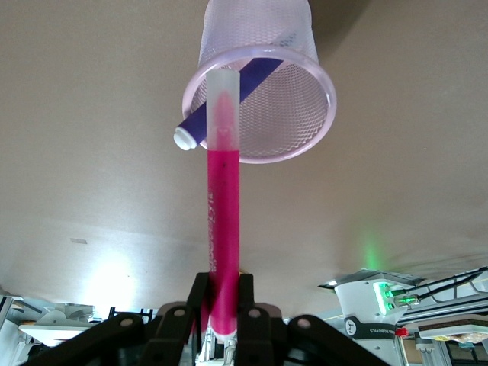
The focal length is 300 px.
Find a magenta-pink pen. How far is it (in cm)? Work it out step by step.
Pixel: (223, 81)
Edge pixels: (223, 69), (223, 339)
Apparent size = 339 − 69 = 270 px
Actual size ≈ 12.4 cm
Depth = focal length × actual size ÷ apparent size = 300 × 12.4 ÷ 270 = 13.8 cm
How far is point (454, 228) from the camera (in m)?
0.523
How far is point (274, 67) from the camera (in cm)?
18.0
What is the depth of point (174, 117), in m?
0.305
